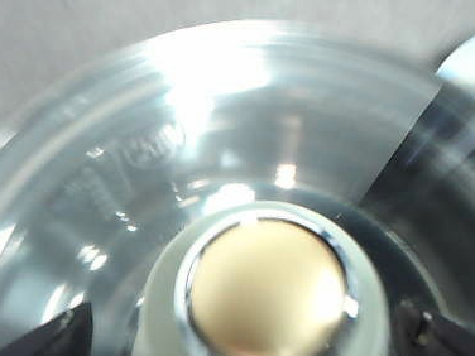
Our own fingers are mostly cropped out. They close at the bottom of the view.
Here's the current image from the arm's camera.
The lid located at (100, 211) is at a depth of 241 mm.
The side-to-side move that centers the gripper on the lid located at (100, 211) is 62 mm left.
